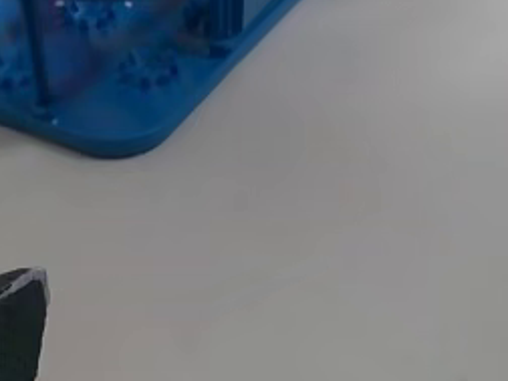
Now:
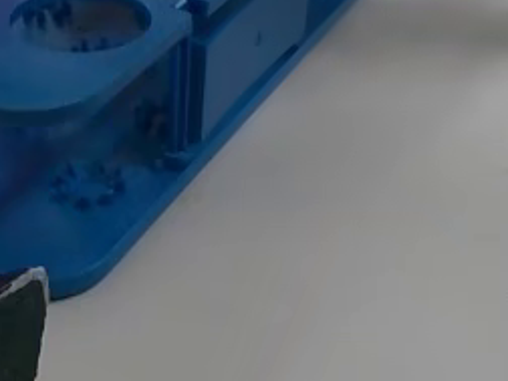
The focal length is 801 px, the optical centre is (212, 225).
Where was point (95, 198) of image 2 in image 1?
[154, 79]
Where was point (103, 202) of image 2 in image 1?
[161, 82]
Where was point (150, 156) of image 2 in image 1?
[198, 47]
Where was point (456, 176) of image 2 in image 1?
[468, 58]
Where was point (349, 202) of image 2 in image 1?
[372, 80]
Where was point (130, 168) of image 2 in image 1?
[181, 55]
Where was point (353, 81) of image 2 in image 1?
out of view
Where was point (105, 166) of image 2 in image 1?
[161, 54]
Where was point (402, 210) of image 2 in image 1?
[418, 85]
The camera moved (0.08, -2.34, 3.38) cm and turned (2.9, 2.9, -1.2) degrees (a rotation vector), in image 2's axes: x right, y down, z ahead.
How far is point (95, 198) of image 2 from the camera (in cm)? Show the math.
Same point in image 1: (154, 79)
Lens distortion: small
Corrected for the turn = (154, 79) rotated by (-2.9, -2.9, 1.2) degrees = (116, 118)
Shift in y = 118 - 198 = -80 px
Pixels from centre = 118 - 225 = -107 px
Depth = (focal length × move down - pixels from centre × move ahead) / shift = (801 × (-2.34) - (-107) × 3.38) / (-80) = (-1874.34 - (-361.66)) / (-80) = -1512.68 / (-80) = 18.9 cm
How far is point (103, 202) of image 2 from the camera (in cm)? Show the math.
Same point in image 1: (161, 82)
Lens distortion: small
Corrected for the turn = (161, 82) rotated by (-2.9, -2.9, 1.2) degrees = (123, 122)
Shift in y = 122 - 202 = -80 px
Pixels from centre = 122 - 225 = -103 px
Depth = (focal length × move down - pixels from centre × move ahead) / shift = (801 × (-2.34) - (-103) × 3.38) / (-80) = (-1874.34 - (-348.14)) / (-80) = -1526.2 / (-80) = 19.1 cm
